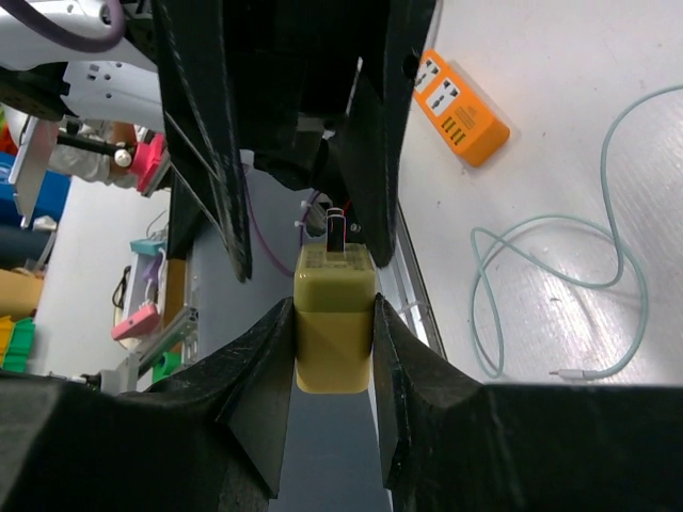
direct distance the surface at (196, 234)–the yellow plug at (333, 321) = 88.6cm.
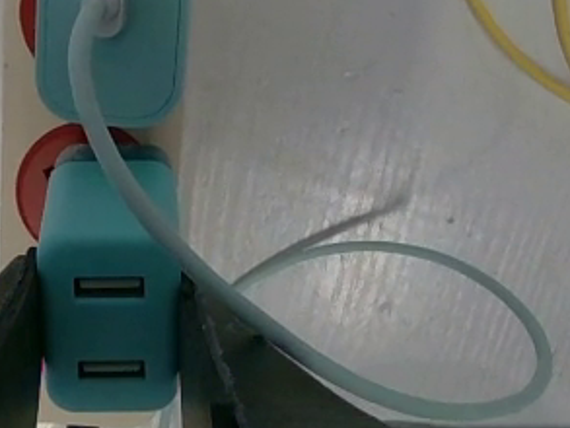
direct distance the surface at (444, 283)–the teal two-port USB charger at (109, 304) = 13.0cm.
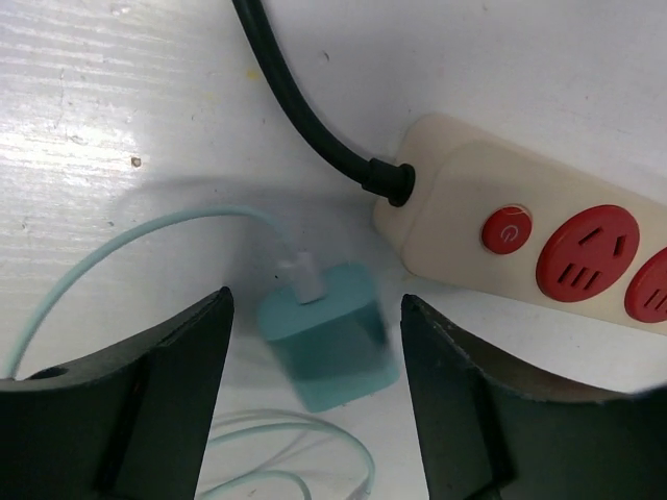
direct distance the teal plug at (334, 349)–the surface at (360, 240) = 4.0cm.
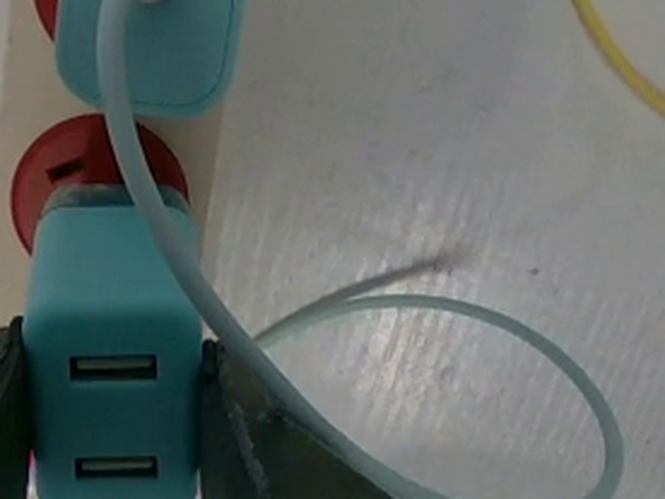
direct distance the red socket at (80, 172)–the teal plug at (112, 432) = 5.4cm.
